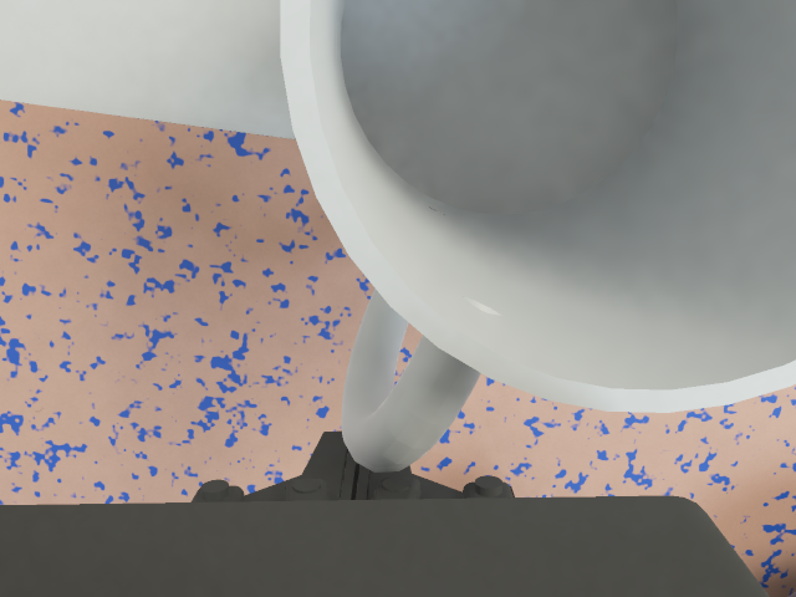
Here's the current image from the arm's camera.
Question: Say how far the tool tip is from the mug at [552, 200]. In cm, please.
Answer: 8.1 cm

Question: Say whether the arm needs to shift left or right to align with the spot at [151, 445].
Answer: left

Question: Relative to the hand, does the spot at [23, 289] fall on the left or right?
Answer: left

Question: Relative to the gripper, how far over to the left or right is the spot at [460, 41] in cm?
Answer: 2.1 cm right

